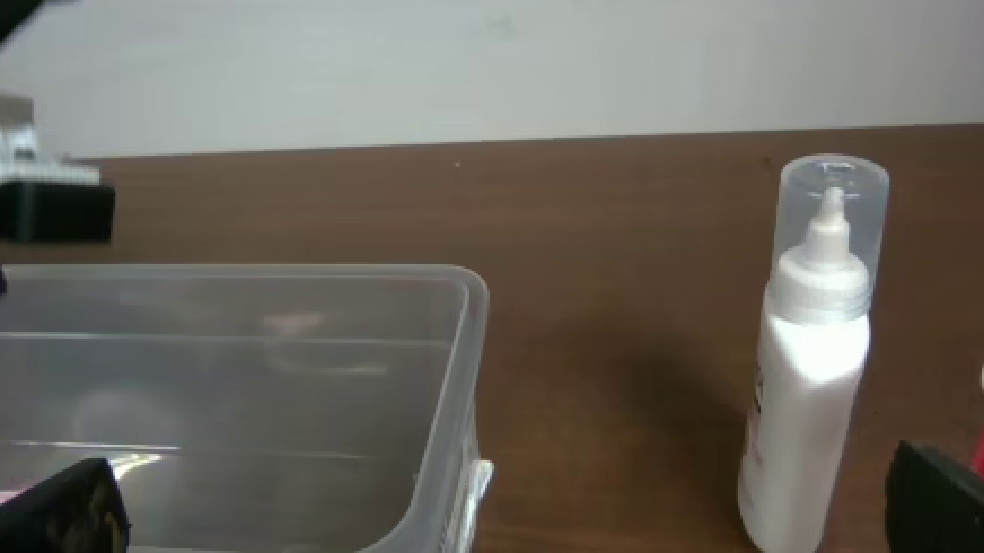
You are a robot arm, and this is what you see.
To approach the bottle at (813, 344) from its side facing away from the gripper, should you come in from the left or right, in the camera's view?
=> right
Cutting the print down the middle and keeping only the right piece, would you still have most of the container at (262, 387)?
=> no
